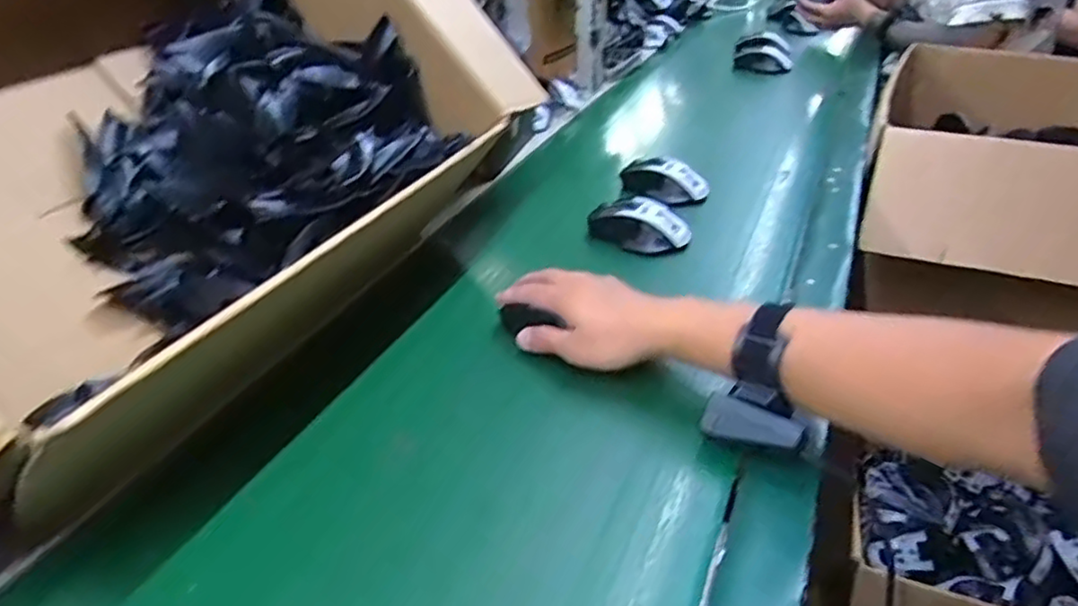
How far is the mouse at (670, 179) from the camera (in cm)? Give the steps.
Endpoints: (622, 169), (709, 193)
True span ≈ 11.4 cm
Span in the image = sqrt((709 - 622)^2 + (193 - 169)^2) = 90 px
Focal length ≈ 670 px
Depth = focal length * true span / span in the image = 670 * 11.4 / 90 = 84.9 cm
